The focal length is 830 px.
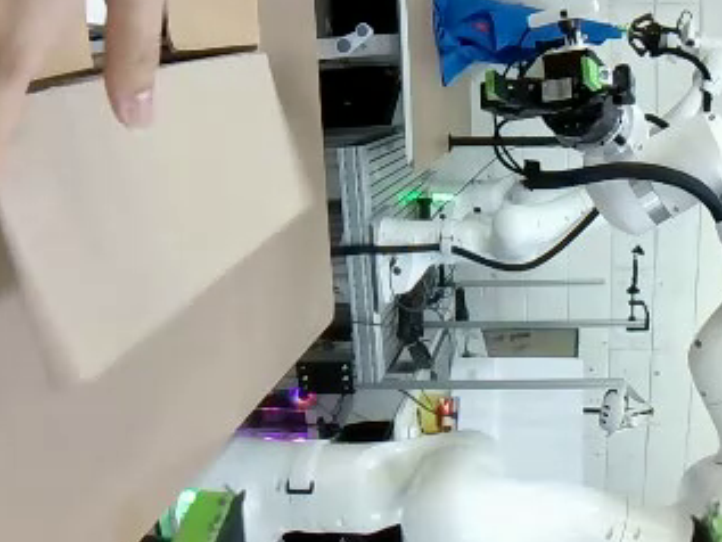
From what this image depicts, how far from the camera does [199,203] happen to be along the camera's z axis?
0.509 meters

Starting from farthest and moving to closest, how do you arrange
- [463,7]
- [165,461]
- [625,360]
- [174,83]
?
[625,360], [463,7], [165,461], [174,83]

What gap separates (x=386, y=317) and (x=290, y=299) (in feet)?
3.563

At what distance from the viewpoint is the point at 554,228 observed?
78.45 inches

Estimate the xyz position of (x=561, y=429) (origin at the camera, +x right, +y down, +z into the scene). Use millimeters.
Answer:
(534, 421, 2136)

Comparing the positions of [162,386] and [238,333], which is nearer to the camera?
[162,386]

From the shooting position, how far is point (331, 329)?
2.121m

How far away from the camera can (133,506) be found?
606mm

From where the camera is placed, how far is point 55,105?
37.3cm

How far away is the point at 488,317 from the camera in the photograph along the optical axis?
321.0 centimetres

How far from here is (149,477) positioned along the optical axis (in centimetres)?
63.6

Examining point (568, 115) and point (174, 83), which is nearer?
point (174, 83)

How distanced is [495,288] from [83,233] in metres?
2.870

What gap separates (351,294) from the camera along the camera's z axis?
6.489ft

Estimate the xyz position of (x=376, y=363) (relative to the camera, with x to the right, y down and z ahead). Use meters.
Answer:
(0.038, 0.225, 2.011)

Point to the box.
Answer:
(46,58)

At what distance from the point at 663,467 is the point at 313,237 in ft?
9.365

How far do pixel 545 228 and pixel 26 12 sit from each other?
1.827 m
